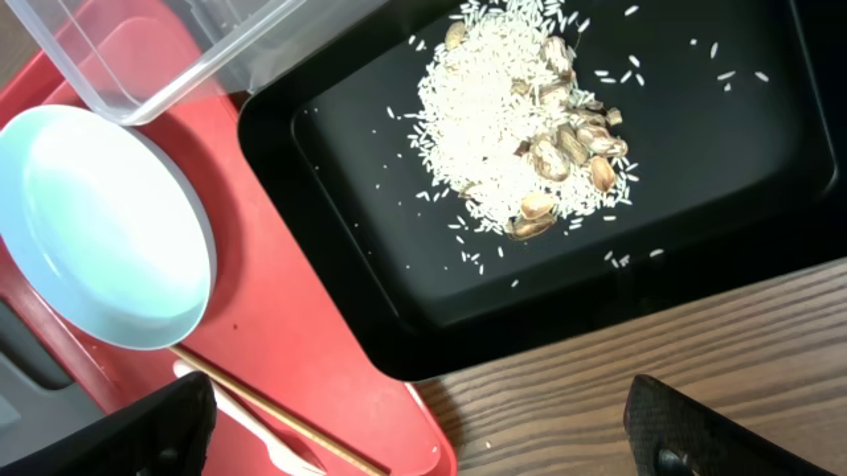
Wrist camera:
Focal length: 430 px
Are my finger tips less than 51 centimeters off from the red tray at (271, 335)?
Yes.
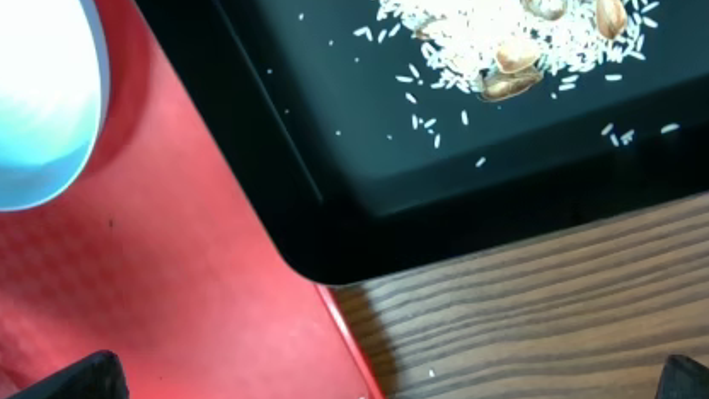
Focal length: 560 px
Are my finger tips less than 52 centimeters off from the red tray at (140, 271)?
Yes.
